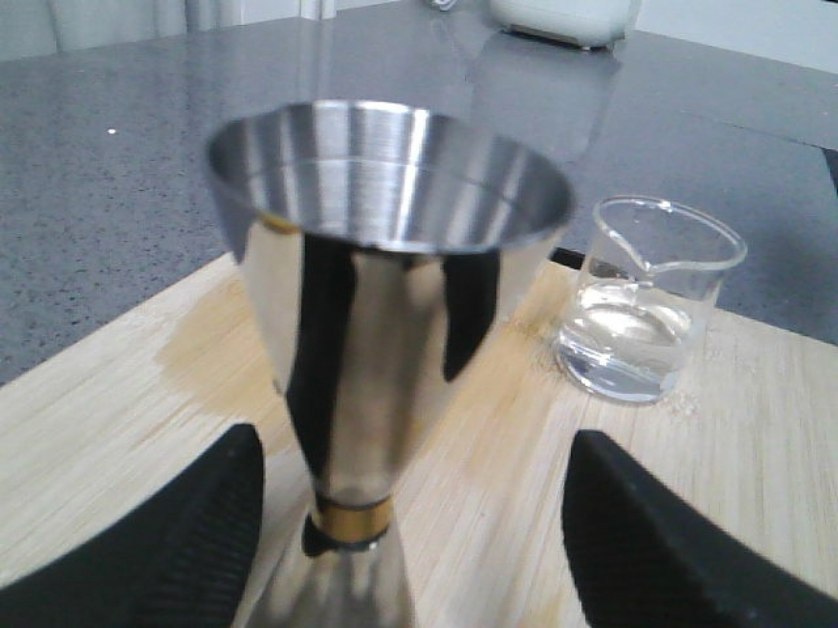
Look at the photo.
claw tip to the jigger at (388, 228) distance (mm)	47
